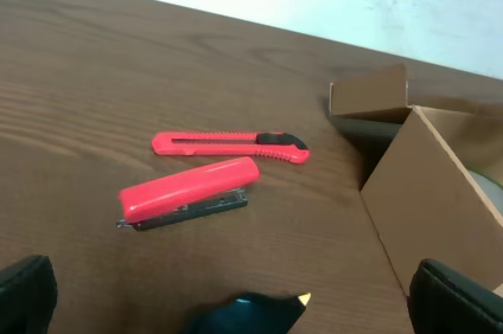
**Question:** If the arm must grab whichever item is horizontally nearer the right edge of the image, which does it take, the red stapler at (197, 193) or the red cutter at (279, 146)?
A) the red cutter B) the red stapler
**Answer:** A) the red cutter

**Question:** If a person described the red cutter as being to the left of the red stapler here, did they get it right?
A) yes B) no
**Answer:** B) no

